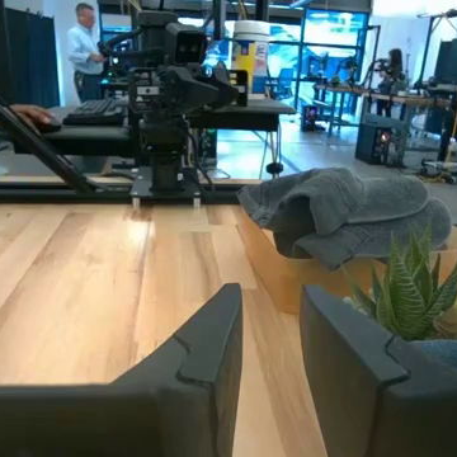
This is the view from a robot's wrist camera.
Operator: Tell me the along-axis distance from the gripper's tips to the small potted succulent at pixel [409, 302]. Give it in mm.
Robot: about 151 mm
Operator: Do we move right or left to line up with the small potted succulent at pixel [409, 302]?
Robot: right
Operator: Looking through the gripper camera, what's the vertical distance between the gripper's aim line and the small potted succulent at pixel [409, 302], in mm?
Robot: 89 mm down
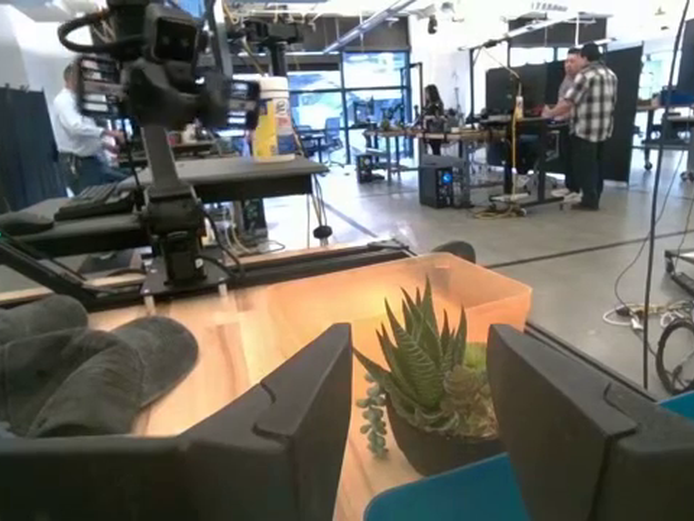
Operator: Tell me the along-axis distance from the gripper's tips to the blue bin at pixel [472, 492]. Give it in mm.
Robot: about 99 mm
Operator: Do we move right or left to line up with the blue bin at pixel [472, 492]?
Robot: right
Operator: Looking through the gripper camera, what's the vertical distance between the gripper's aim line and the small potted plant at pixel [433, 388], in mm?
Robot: 126 mm down
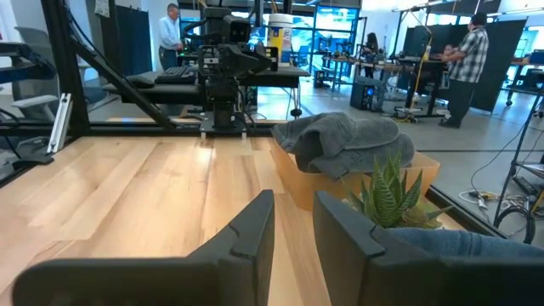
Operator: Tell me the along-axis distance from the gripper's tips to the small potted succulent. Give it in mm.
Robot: about 150 mm
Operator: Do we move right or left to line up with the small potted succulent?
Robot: right
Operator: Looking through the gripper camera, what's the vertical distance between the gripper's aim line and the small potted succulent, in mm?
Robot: 90 mm down
